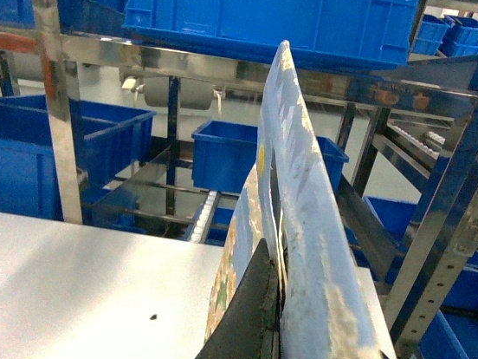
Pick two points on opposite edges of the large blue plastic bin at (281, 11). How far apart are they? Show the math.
Actual size ≈ 40.2 cm
Edge pixels: (126, 11), (415, 11)
Apparent size = 415 − 126 = 289 px
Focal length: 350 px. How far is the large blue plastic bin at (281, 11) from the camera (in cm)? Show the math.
Depth = focal length × actual size / apparent size = 350 × 40.2 / 289 = 48.7 cm
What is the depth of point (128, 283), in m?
0.555
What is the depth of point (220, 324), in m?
0.067
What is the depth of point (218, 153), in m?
1.035
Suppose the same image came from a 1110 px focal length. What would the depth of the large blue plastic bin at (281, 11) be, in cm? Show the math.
Depth = focal length × actual size / apparent size = 1110 × 40.2 / 289 = 154.4 cm
